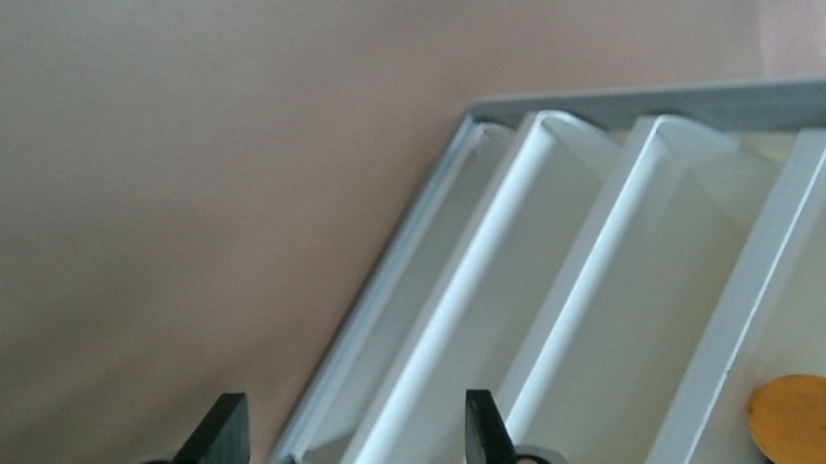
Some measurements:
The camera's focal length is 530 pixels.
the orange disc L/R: right
